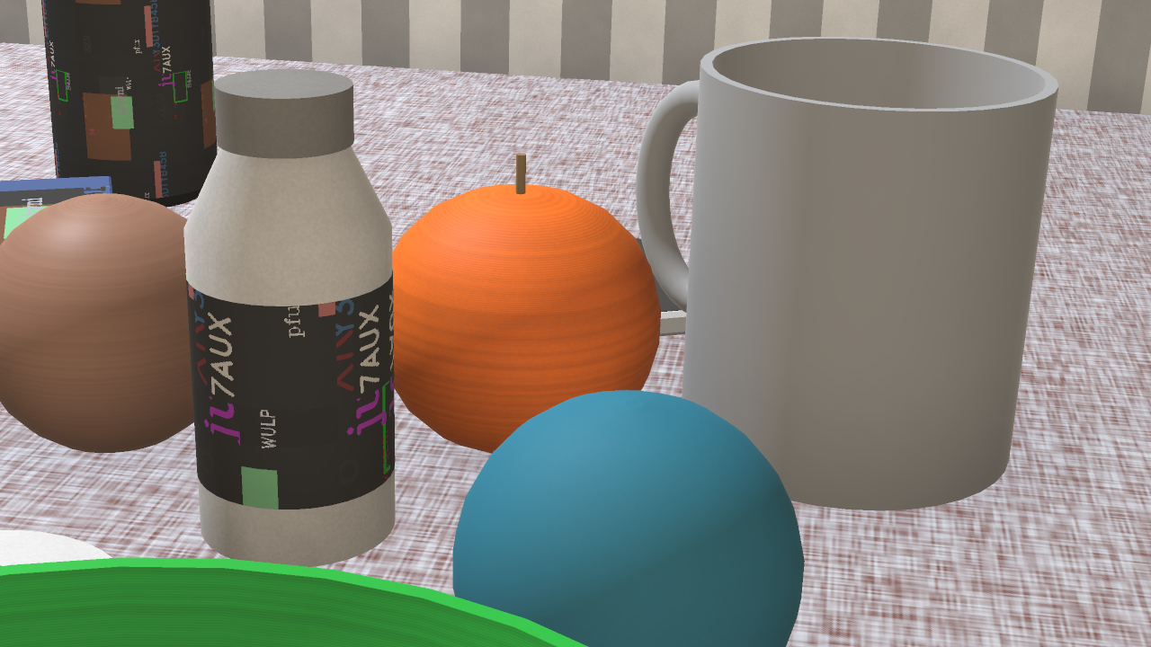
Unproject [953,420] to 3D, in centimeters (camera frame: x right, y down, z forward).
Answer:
(9.4, 2.4, 41.1)

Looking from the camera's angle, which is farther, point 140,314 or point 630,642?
point 140,314

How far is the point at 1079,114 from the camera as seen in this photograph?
2.731 ft

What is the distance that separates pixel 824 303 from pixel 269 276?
0.435 ft

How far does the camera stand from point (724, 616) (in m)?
0.29

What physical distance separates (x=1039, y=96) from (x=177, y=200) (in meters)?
0.36

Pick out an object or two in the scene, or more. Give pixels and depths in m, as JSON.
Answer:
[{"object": "bottle", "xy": [290, 327], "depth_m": 0.358}, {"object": "ball", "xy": [97, 323], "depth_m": 0.395}]

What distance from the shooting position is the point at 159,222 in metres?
0.41

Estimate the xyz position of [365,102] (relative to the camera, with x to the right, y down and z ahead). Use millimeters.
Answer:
(-103, -108, 812)

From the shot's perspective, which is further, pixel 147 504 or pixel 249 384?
pixel 147 504

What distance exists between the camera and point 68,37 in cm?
60.8

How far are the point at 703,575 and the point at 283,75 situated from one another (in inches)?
6.15

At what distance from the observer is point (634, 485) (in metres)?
0.29

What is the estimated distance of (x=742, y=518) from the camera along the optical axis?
0.958ft

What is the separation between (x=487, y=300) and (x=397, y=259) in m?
0.03

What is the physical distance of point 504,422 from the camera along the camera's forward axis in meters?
0.41

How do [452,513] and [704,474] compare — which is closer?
[704,474]

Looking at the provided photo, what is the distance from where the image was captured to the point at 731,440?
0.30 metres
